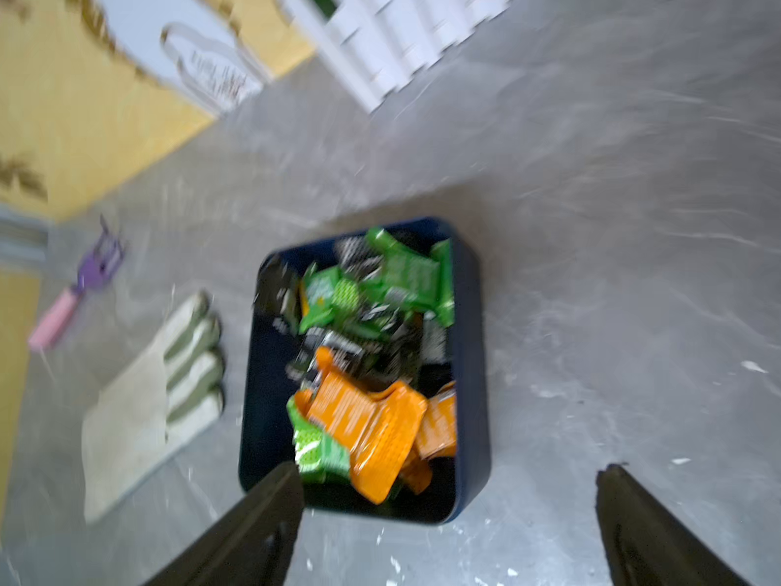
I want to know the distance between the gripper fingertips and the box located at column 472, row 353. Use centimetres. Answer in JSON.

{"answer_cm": 14.4}

